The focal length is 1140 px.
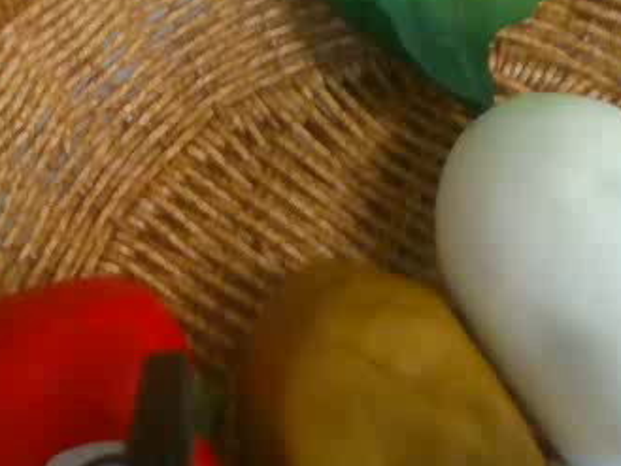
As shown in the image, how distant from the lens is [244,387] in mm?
229

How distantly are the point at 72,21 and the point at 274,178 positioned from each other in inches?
2.53

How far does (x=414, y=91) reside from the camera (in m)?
0.292

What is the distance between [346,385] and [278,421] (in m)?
0.014

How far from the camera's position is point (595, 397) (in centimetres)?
22.7

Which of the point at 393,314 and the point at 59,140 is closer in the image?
the point at 393,314

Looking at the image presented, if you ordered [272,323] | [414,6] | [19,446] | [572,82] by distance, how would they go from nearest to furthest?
[19,446], [272,323], [414,6], [572,82]

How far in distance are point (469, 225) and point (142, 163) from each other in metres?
0.084

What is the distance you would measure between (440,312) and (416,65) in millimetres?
66

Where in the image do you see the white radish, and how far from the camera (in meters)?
(603, 278), 0.227 meters

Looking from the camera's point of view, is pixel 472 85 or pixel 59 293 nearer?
pixel 59 293

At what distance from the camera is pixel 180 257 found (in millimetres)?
278

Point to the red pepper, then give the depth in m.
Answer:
(8, 399), 0.211 m

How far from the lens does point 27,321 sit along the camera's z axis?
0.224 metres

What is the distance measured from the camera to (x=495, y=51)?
29.8 centimetres

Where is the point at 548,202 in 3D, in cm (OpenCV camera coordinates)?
(4.8, -0.6, 23.5)

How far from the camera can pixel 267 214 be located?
28.2 centimetres

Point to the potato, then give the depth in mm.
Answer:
(395, 419), 210 mm

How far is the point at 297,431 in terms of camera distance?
20.9 cm

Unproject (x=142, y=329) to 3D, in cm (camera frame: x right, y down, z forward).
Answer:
(-3.3, 1.9, 22.6)
